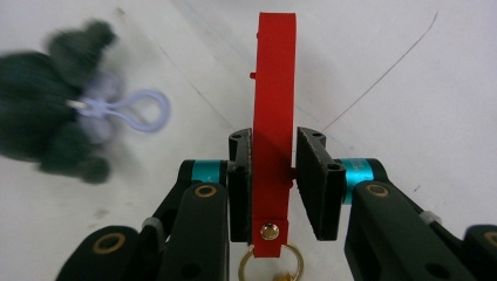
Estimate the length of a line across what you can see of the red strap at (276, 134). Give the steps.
Physical size: about 1.3 cm
Edges: (253, 134), (292, 135)
Apparent size = sqrt((292 - 253)^2 + (135 - 134)^2) = 39 px
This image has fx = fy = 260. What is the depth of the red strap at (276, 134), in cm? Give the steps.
Distance = focal length * physical size / apparent size = 260 * 1.3 / 39 = 8.7 cm
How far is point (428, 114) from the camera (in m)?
0.13
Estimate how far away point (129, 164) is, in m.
0.16
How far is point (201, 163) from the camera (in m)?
0.09
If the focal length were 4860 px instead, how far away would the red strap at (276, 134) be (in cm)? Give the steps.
Distance = focal length * physical size / apparent size = 4860 * 1.3 / 39 = 162.0 cm
